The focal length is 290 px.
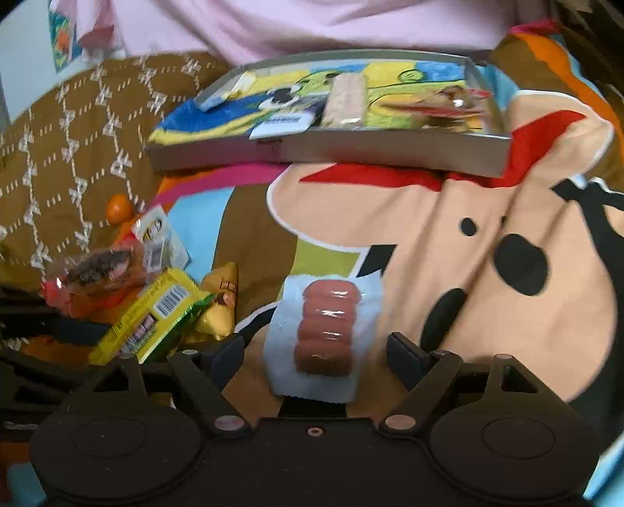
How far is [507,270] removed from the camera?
12.8 cm

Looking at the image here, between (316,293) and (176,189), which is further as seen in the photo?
(176,189)

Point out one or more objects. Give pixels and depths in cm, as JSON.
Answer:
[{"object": "colourful cartoon bedspread", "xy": [429, 234], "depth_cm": 18.2}]

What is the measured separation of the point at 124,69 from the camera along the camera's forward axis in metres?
0.312

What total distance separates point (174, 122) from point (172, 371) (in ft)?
1.079

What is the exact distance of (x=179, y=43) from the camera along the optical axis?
1.203 feet

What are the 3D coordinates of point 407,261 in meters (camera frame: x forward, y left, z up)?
(0.184, -0.060, 0.004)

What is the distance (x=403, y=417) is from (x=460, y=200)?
0.566ft

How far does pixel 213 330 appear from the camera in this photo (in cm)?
18.0

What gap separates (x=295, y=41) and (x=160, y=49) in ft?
0.872

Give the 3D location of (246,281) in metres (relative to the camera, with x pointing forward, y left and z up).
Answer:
(0.208, 0.050, -0.009)

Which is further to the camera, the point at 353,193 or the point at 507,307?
the point at 353,193

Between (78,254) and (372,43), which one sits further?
(372,43)

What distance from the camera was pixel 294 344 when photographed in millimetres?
142

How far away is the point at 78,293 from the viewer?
19.6 cm

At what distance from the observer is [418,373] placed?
3.85 inches

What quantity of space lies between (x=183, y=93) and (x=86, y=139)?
0.157m

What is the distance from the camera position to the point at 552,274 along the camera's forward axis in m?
0.112
